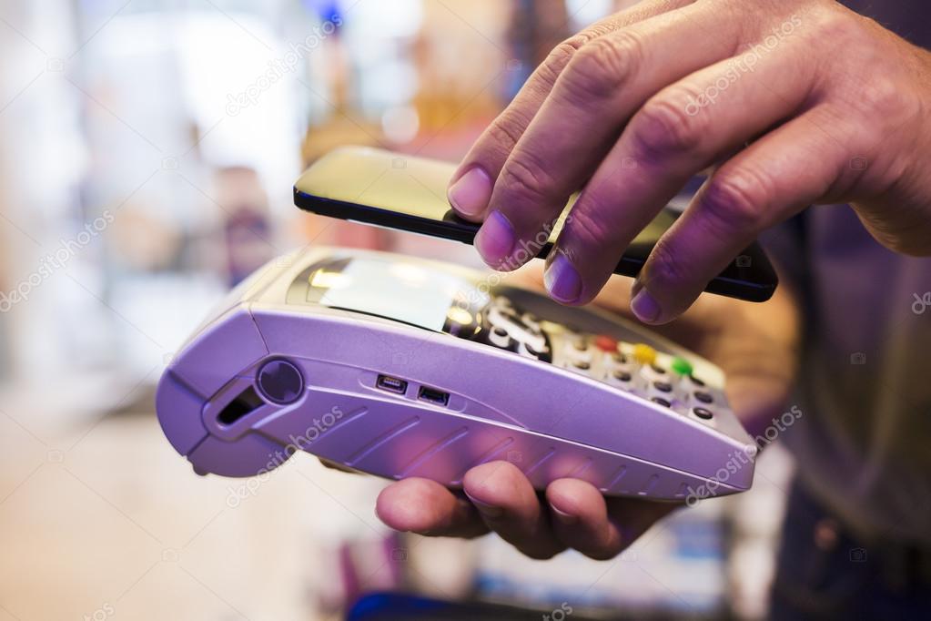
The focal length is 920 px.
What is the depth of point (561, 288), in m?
0.250
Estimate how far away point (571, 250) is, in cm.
24.0
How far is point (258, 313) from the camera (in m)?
0.269
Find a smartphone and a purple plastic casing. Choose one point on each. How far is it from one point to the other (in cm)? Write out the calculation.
Smartphone: at (432, 213), depth ≈ 26.5 cm
Purple plastic casing: at (427, 430), depth ≈ 27.3 cm
Offset across the image ≈ 6.4 cm
Depth offset = 27.3 - 26.5 = 0.8 cm
Distance = √(offset across the image² + depth offset²) = √(6.4² + 0.8²) = 6.4 cm
